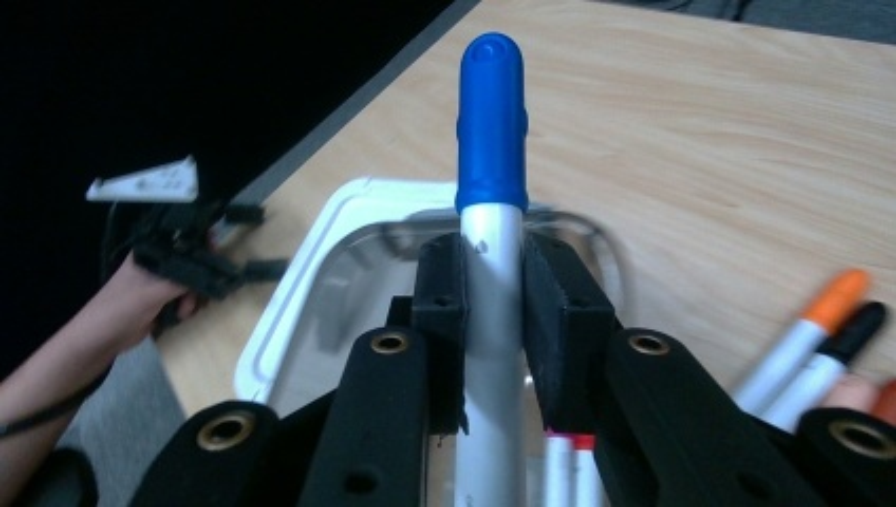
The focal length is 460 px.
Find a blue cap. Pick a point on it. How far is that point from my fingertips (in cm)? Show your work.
Where the fingertips would meet: pixel (483, 279), depth: about 11.2 cm
Blue cap: pixel (493, 121), depth: about 11.0 cm
Ahead = object depth - fingertip depth = 11.0 - 11.2 = -0.2 cm
Right of the fingertips: about 0.2 cm
Down from the fingertips: about -3.8 cm
Total distance = sqrt(ahead^2 + right^2 + down^2) = sqrt((-0.2)^2 + 0.2^2 + (-3.8)^2) = 3.8 cm
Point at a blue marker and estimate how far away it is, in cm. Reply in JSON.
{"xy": [493, 201], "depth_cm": 10.3}
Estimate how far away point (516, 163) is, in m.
0.11
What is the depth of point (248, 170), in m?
0.77
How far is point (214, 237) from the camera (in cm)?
47.2
